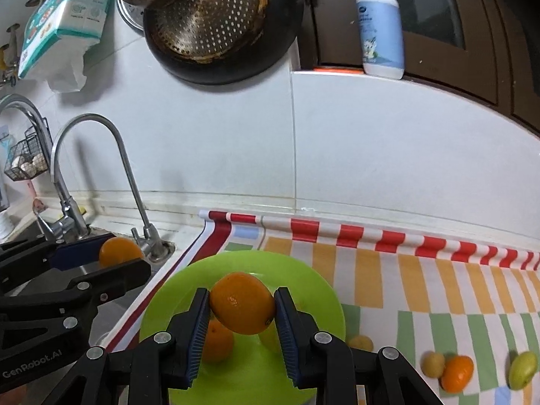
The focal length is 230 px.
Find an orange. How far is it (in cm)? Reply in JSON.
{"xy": [241, 301], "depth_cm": 10.6}
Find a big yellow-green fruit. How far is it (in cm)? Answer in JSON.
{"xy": [268, 336], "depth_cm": 19.3}
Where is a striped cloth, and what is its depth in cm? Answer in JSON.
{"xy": [419, 294], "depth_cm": 23.4}
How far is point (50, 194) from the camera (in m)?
0.66
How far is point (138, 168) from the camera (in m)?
0.42
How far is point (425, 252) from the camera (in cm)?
27.9
